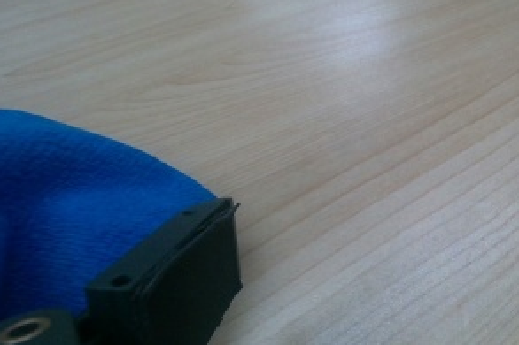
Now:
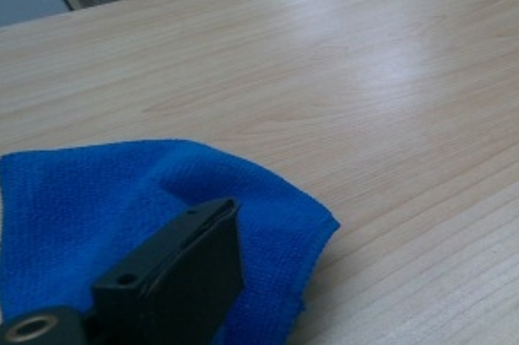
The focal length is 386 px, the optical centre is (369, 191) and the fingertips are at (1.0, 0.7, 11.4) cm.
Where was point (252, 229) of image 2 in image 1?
[91, 232]
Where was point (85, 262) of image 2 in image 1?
out of view
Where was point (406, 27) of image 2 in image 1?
out of view
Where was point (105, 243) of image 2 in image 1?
out of view
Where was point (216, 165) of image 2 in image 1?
[38, 144]
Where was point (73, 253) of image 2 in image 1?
out of view
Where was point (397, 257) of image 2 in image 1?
[315, 250]
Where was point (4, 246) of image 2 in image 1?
out of view
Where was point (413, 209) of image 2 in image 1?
[338, 189]
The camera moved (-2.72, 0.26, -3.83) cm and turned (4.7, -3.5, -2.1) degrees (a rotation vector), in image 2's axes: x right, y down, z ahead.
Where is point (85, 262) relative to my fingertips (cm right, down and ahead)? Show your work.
Same point in image 1: out of view, so can't triangulate
Depth ≈ 12.8 cm
Right of the camera = (x - centre x) * depth / focal length = (85 - 369) * 12.8 / 386 = -9.4 cm
Down from the camera = (y - centre y) * depth / focal length = (262 - 191) * 12.8 / 386 = 2.4 cm
From the fingertips = (right, down, depth) - fingertips = (-9.4, 2.4, 12.8) - (1.0, 0.7, 11.4) = (-10.4, 1.7, 1.4) cm
Between the fingers? no
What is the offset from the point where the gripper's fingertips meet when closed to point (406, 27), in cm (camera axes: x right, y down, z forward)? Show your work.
Same point in image 1: out of view, so can't triangulate
Depth ≈ 32.8 cm
Right of the camera = (x - centre x) * depth / focal length = (406 - 369) * 32.8 / 386 = 3.1 cm
Down from the camera = (y - centre y) * depth / focal length = (27 - 191) * 32.8 / 386 = -13.9 cm
From the fingertips = (right, down, depth) - fingertips = (3.1, -13.9, 32.8) - (1.0, 0.7, 11.4) = (2.1, -14.6, 21.4) cm
Between the fingers? no
